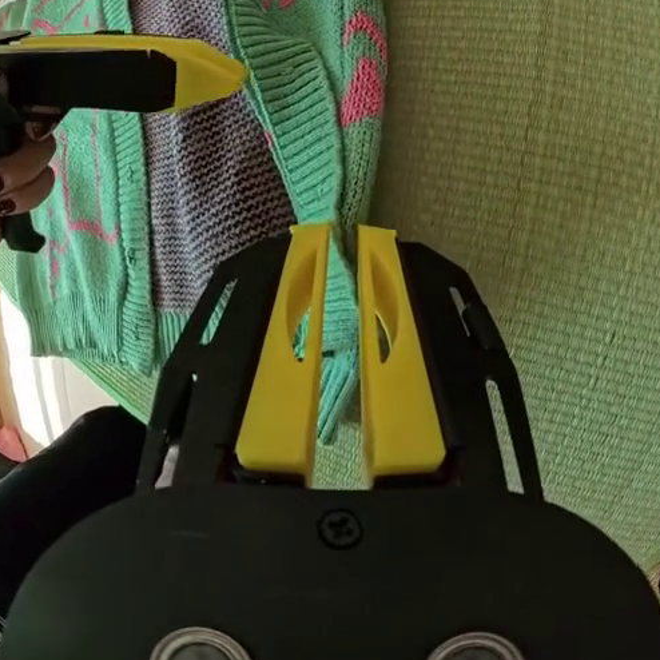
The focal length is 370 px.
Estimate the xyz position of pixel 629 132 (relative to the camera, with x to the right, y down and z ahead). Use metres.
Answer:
(0.198, -0.116, 0.171)

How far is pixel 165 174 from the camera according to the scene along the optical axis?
342mm

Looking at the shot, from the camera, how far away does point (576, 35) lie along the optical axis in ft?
0.529

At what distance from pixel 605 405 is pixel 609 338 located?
0.171 feet

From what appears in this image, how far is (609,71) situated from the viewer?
16.2 centimetres

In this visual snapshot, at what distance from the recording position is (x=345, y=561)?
0.050m

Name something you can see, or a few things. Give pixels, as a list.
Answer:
- ribbed hem [325,123]

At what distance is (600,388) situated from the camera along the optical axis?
0.757 ft

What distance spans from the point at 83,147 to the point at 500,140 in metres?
0.492

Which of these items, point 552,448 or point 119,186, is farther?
point 119,186

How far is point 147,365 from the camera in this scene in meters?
0.401

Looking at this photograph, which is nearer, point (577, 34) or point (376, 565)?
point (376, 565)

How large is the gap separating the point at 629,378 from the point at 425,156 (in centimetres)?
22.0

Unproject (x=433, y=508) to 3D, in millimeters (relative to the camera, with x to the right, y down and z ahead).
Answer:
(15, 28, 55)

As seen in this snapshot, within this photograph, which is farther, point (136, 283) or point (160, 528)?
point (136, 283)

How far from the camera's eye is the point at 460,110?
0.214 meters

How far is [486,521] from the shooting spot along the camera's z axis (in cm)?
5.3
